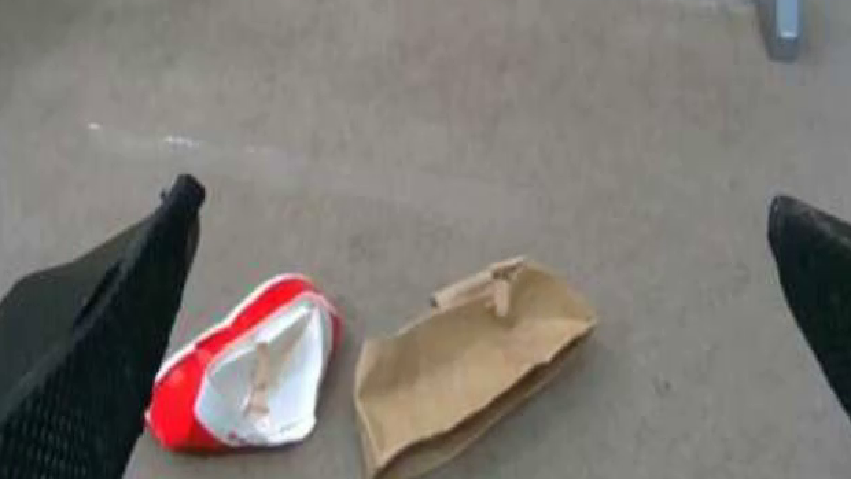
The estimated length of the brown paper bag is 19 centimetres.
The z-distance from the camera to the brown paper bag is 50 centimetres.
